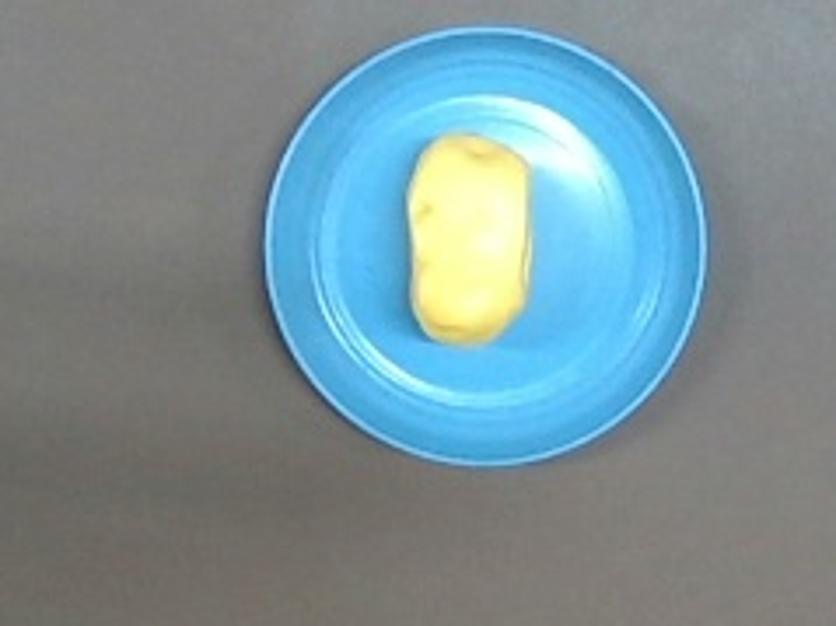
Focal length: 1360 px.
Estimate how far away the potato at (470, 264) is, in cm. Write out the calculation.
Real span ≈ 9.0 cm
Edges: (470, 134), (470, 344)
Apparent span = 344 − 134 = 210 px
Depth = focal length × real span / apparent span = 1360 × 9.0 / 210 = 58.3 cm
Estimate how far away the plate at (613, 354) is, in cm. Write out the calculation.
Real span ≈ 19.9 cm
Edges: (264, 248), (708, 248)
Apparent span = 708 − 264 = 444 px
Depth = focal length × real span / apparent span = 1360 × 19.9 / 444 = 61.0 cm
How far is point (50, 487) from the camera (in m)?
0.638
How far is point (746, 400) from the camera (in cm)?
63.5
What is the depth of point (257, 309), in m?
0.630
